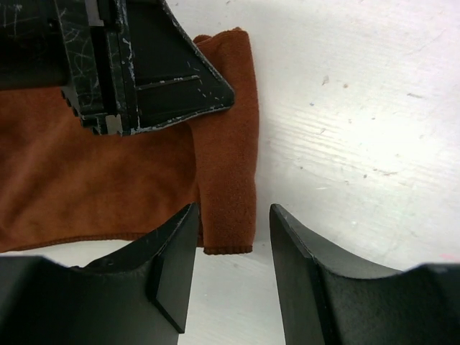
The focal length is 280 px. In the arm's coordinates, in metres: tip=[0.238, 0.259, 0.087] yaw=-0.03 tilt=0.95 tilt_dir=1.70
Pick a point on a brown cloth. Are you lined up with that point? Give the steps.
Brown cloth: pixel (74, 185)
Going straight down, the gripper lands at: (245, 207)
Offset right in the image: about -0.149 m
Offset up in the image: about 0.016 m
Image right, in the arm's axes = (cos(yaw), sin(yaw)) = (cos(-0.03), sin(-0.03)) = (1.000, -0.030)
Image up, in the arm's axes = (-sin(yaw), cos(yaw)) = (0.030, 1.000)
Move = offset right * image right + offset up * image up = -0.149 * (1.000, -0.030) + 0.016 * (0.030, 1.000) = (-0.149, 0.020) m
Target = tip + move = (0.238, 0.259) + (-0.149, 0.020) = (0.089, 0.279) m
Length of the move = sqrt((-0.149)^2 + 0.020^2) = 0.150 m
Lined up (within 0.02 m)? 0.150 >= 0.02, so no
